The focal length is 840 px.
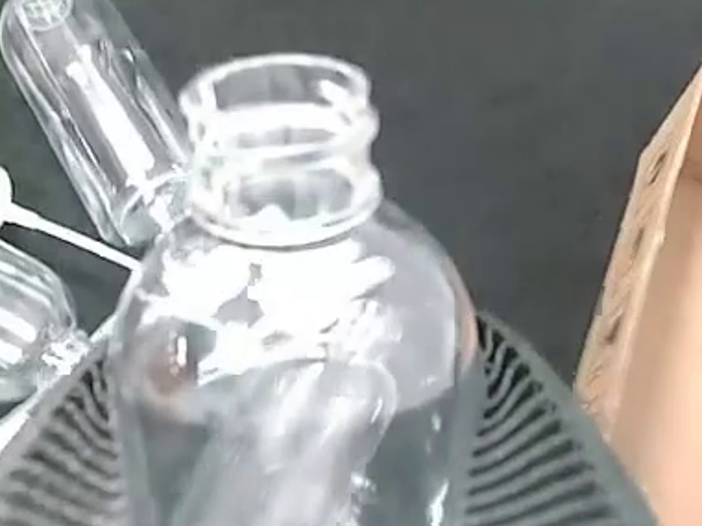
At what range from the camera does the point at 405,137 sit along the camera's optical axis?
33.4 centimetres

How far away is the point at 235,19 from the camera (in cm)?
34.9

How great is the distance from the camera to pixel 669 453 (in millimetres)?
279

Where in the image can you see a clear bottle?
(276,336)

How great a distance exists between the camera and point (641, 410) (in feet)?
0.94

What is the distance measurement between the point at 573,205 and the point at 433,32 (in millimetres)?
98

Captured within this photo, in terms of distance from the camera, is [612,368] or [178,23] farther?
[178,23]

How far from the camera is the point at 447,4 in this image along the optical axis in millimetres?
364

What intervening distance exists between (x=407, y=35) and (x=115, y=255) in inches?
6.21

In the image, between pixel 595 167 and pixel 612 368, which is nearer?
pixel 612 368

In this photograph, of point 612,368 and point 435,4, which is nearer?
point 612,368

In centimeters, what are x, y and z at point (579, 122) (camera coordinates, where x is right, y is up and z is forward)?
(9.3, 5.7, 33.9)

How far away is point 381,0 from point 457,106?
62 mm

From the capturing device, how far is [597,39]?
36.0cm

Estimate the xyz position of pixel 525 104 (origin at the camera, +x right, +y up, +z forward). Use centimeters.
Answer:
(7.2, 6.6, 34.3)

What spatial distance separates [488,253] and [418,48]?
0.325 ft

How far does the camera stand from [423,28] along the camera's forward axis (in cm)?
35.7

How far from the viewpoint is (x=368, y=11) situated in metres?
0.36
